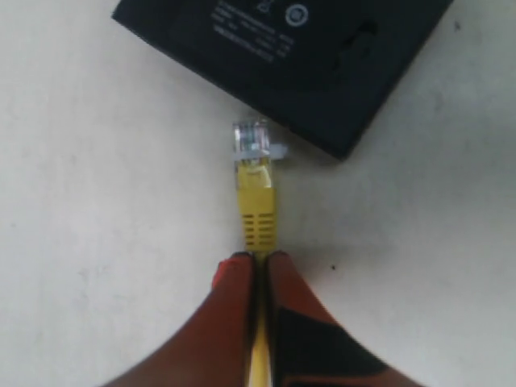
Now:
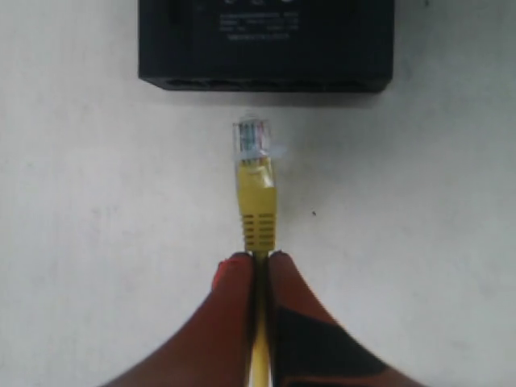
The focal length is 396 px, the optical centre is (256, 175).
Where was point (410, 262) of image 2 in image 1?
[457, 326]
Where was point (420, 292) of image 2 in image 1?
[471, 362]
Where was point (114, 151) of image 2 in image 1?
[106, 205]
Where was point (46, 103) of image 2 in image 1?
[31, 155]
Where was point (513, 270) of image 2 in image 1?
out of view
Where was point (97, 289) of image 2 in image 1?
[92, 364]
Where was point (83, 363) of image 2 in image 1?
out of view
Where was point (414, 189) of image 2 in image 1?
[454, 236]
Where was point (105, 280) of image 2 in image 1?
[99, 354]
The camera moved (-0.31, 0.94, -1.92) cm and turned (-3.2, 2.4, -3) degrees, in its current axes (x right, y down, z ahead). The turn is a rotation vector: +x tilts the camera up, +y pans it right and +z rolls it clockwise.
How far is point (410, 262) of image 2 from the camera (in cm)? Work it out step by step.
In image 1: (457, 326)
Lens distortion: small
Corrected for the turn = (457, 326) rotated by (3.2, -2.4, 3) degrees = (426, 308)
Parallax in y = 308 − 262 = 46 px
Pixels from centre = 308 − 175 = 133 px
Depth = (focal length × move down − pixels from centre × move ahead) ÷ parallax = (396 × 0.94 − 133 × (-1.92)) ÷ 46 = (372.24 − (-255.36)) ÷ 46 = 627.6 ÷ 46 = 13.6 cm
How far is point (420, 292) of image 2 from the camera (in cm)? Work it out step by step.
In image 1: (471, 362)
Lens distortion: small
Corrected for the turn = (471, 362) rotated by (3.2, -2.4, 3) degrees = (436, 342)
Parallax in y = 342 − 292 = 50 px
Pixels from centre = 342 − 175 = 167 px
Depth = (focal length × move down − pixels from centre × move ahead) ÷ parallax = (396 × 0.94 − 167 × (-1.92)) ÷ 50 = (372.24 − (-320.64)) ÷ 50 = 692.88 ÷ 50 = 13.9 cm
